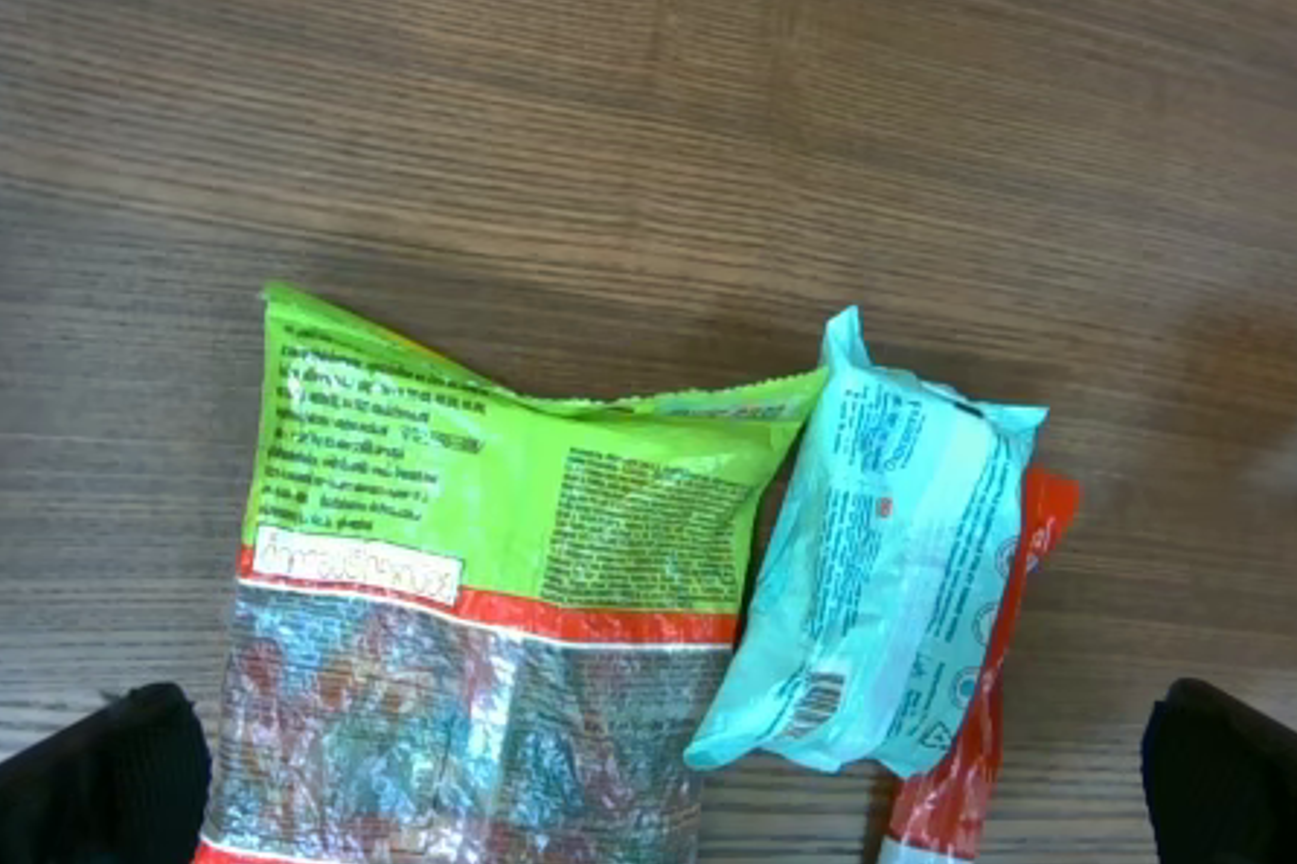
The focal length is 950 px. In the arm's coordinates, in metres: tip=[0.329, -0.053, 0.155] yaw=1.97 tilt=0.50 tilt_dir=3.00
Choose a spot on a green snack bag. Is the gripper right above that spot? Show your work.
Green snack bag: at (492, 557)
Spot straight below the gripper: (525, 519)
Gap right in the picture ~ -0.008 m
Gap up in the picture ~ -0.009 m
Picture right, in the arm's axes = (cos(yaw), sin(yaw)) = (cos(1.97), sin(1.97)) = (-0.389, 0.921)
Picture up, in the arm's axes = (-sin(yaw), cos(yaw)) = (-0.921, -0.389)
Move = gap right * picture right + gap up * picture up = -0.008 * (-0.389, 0.921) + (-0.009) * (-0.921, -0.389) = (0.011, -0.004) m
Goal = tip + move = (0.329, -0.053) + (0.011, -0.004) = (0.340, -0.057) m
Distance to move = sqrt(0.011**2 + (-0.004)**2) = 0.012 m
Lined up (within 0.02 m)? 0.012 < 0.02, so yes
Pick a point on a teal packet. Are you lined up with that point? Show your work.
Teal packet: at (847, 685)
Spot straight below the gripper: (525, 519)
Gap right in the picture ~ 0.084 m
Gap up in the picture ~ -0.046 m
Picture right, in the arm's axes = (cos(yaw), sin(yaw)) = (cos(1.97), sin(1.97)) = (-0.389, 0.921)
Picture up, in the arm's axes = (-sin(yaw), cos(yaw)) = (-0.921, -0.389)
Move = gap right * picture right + gap up * picture up = 0.084 * (-0.389, 0.921) + (-0.046) * (-0.921, -0.389) = (0.010, 0.095) m
Goal = tip + move = (0.329, -0.053) + (0.010, 0.095) = (0.339, 0.042) m
Distance to move = sqrt(0.010**2 + 0.095**2) = 0.096 m
Lined up (within 0.02 m)? 0.096 >= 0.02, so no
